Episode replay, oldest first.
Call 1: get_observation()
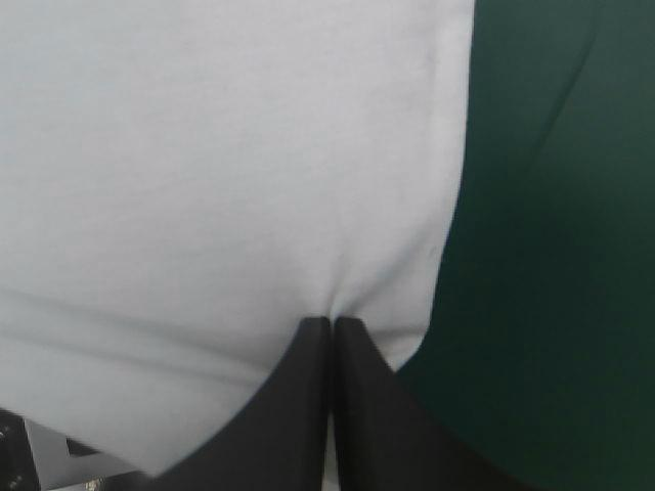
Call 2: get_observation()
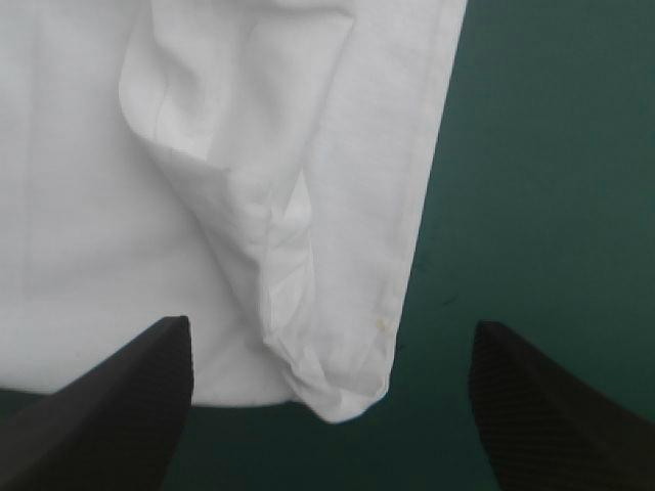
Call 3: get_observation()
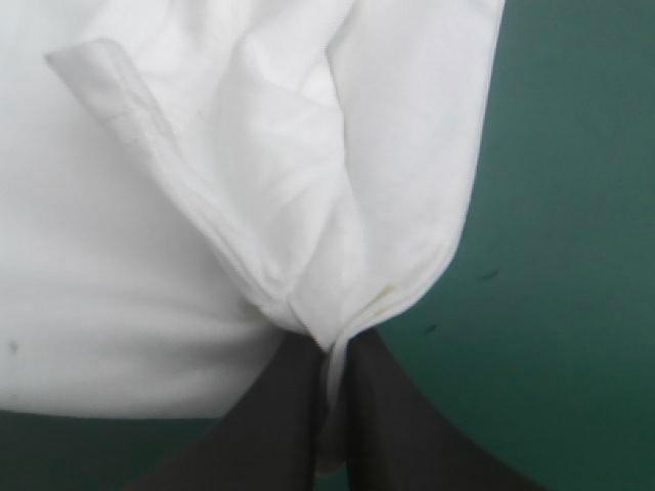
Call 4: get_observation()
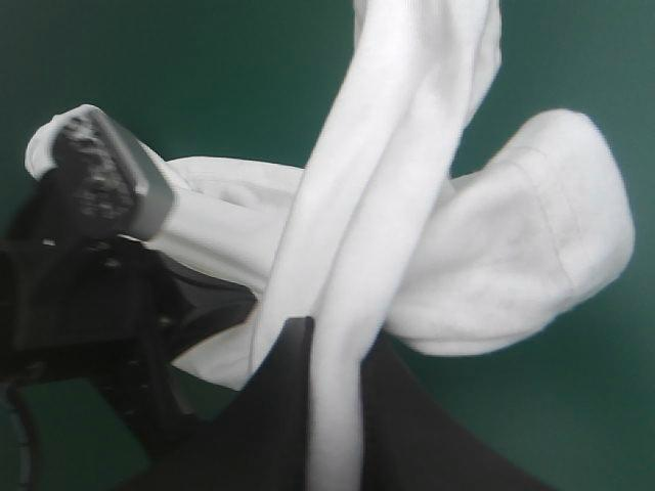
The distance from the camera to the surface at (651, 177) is 26.2 centimeters.
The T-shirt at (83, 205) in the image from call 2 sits 20.1 centimeters from the camera.
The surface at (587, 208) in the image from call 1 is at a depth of 13.7 centimeters.
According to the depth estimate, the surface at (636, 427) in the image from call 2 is 7.7 centimeters from the camera.
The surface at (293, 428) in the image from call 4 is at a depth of 7.7 centimeters.
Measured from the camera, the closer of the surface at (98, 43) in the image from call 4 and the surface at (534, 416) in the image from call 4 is the surface at (534, 416) in the image from call 4.
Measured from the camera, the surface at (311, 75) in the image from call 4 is 36.8 centimeters away.
